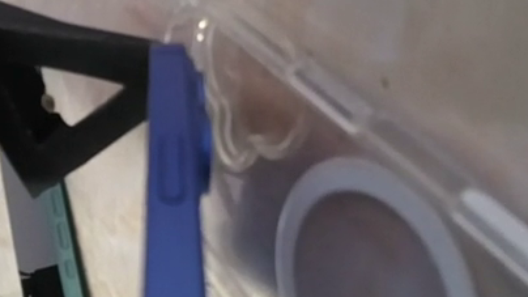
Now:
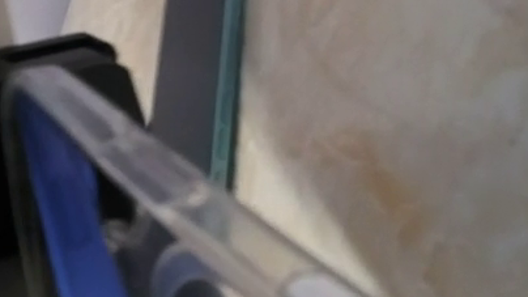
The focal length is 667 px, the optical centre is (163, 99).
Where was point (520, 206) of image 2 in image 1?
[253, 237]
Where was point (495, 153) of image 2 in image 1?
[227, 198]
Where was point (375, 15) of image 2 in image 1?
hidden
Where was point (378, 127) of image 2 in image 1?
hidden
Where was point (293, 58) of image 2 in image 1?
hidden
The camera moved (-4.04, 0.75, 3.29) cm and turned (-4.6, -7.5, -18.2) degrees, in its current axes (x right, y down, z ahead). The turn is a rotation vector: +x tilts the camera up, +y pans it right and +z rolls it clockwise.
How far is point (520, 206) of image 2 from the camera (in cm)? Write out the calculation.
In image 1: (253, 237)
Lens distortion: too large to triangulate
Estimated depth: about 12.6 cm
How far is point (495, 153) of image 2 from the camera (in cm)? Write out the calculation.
In image 1: (227, 198)
Lens distortion: too large to triangulate
Estimated depth: about 13.5 cm
